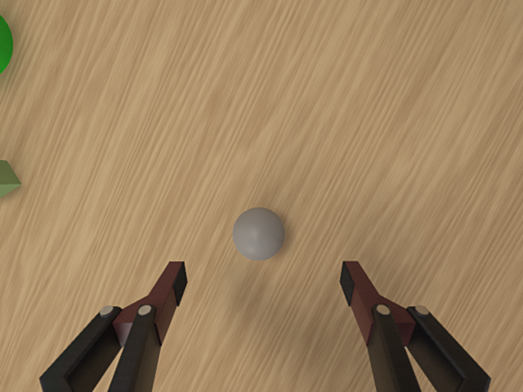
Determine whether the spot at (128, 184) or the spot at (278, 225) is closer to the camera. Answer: the spot at (278, 225)
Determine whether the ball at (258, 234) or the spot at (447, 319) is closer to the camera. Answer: the ball at (258, 234)
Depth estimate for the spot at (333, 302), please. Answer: approx. 21.4 cm
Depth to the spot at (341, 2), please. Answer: approx. 19.7 cm
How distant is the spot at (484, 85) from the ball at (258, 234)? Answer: approx. 20.7 cm
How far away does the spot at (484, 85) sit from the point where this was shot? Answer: approx. 19.7 cm
